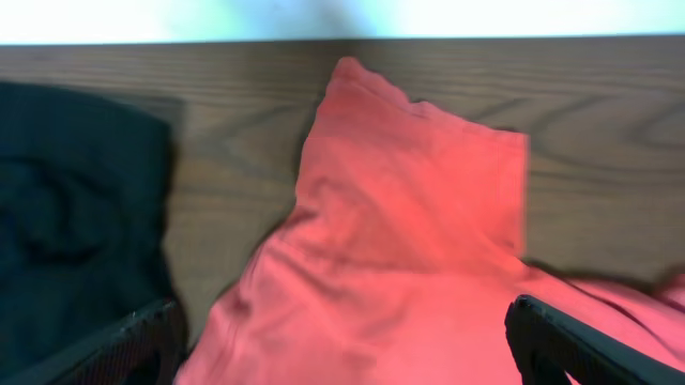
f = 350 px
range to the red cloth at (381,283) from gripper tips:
8.0 in.
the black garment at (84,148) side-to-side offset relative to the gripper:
Left 8.3 in.
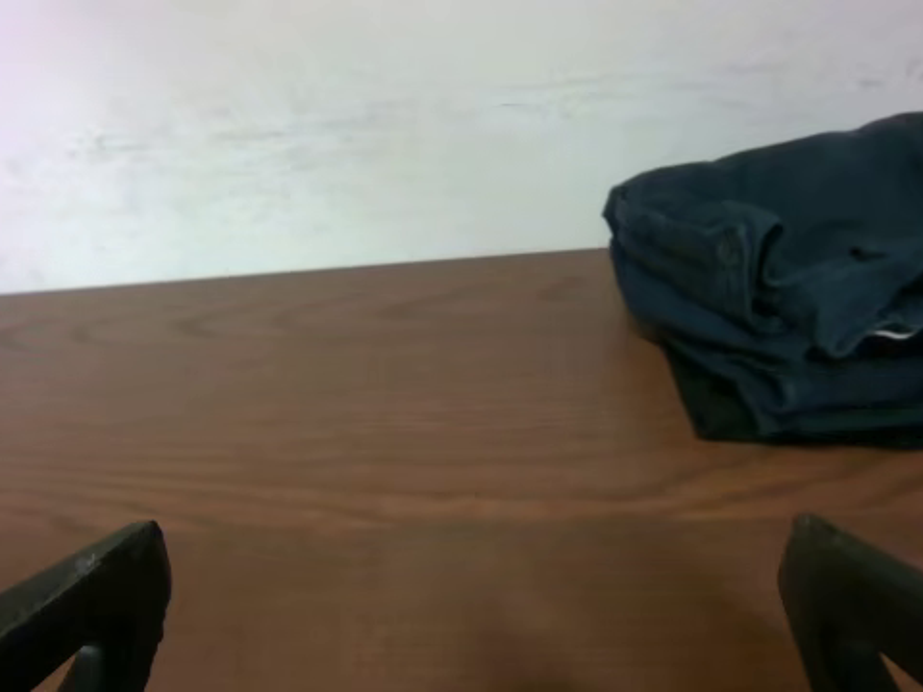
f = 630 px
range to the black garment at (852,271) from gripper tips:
10.8 in.
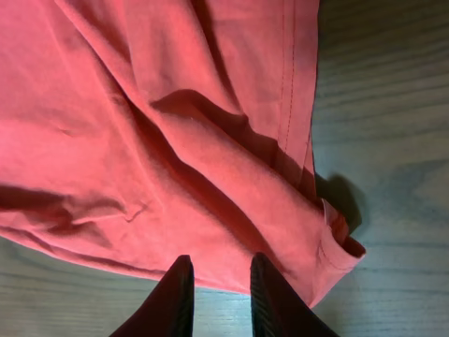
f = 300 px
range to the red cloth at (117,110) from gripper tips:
5.6 in.
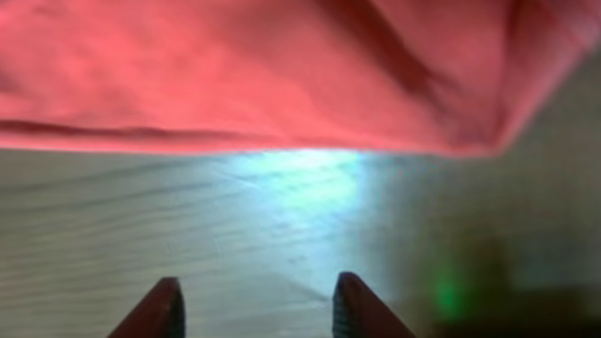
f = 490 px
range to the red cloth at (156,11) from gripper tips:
3.4 in.
